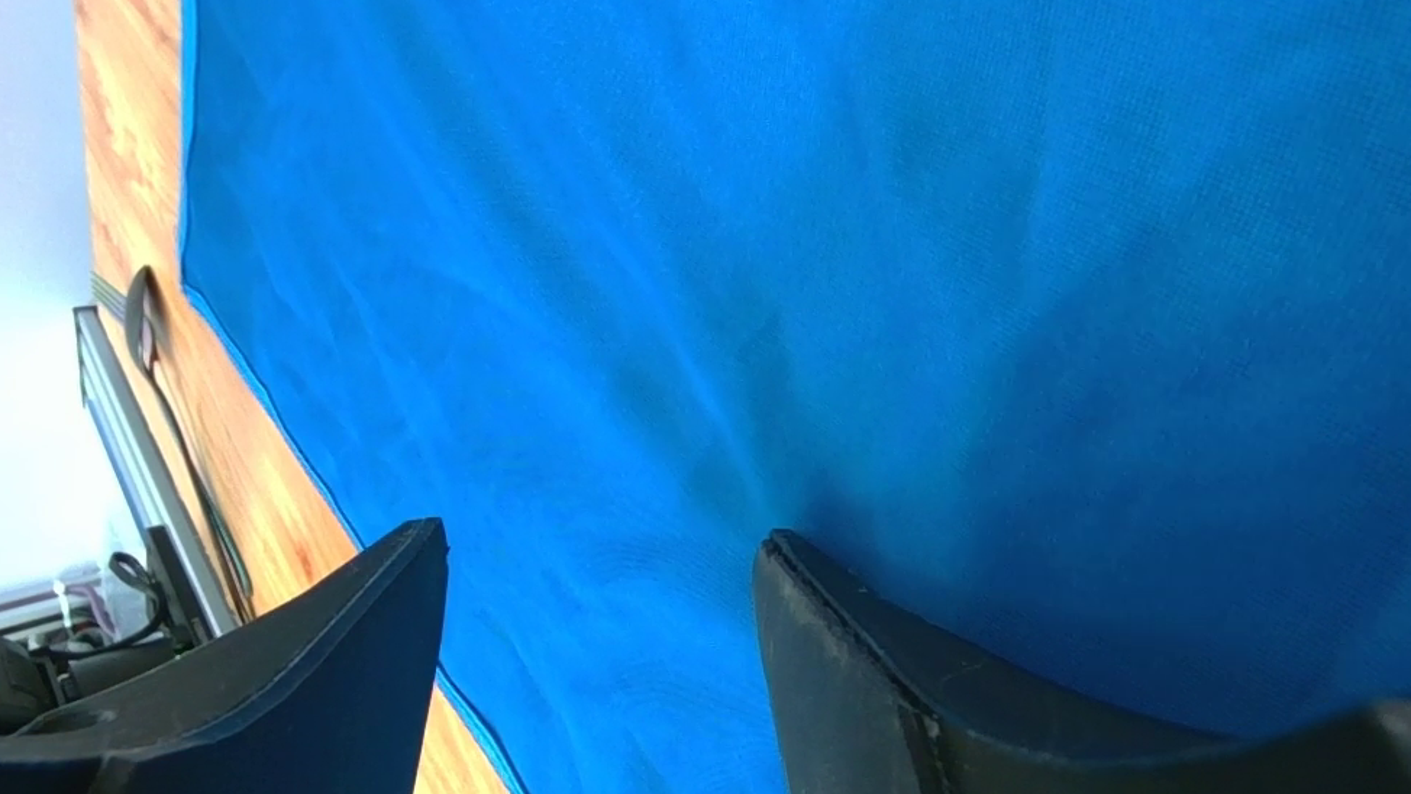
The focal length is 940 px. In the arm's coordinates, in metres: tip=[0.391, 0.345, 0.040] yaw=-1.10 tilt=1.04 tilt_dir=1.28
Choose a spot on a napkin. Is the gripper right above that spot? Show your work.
Napkin: pixel (914, 220)
Going straight down, the gripper lands at: (714, 509)
Offset right in the picture ≈ 0.037 m
Offset up in the picture ≈ 0.049 m
Picture right, in the arm's axes = (cos(yaw), sin(yaw)) = (cos(-1.10), sin(-1.10)) = (0.454, -0.891)
Picture up, in the arm's axes = (-sin(yaw), cos(yaw)) = (0.891, 0.454)
Move = offset right × picture right + offset up × picture up = 0.037 × (0.454, -0.891) + 0.049 × (0.891, 0.454) = (0.060, -0.011) m
New position = tip + move = (0.391, 0.345) + (0.060, -0.011) = (0.451, 0.334) m
Length of the move = √(0.060² + (-0.011)²) = 0.061 m
Lined up (within 0.02 m)? 0.061 ≥ 0.02, so no
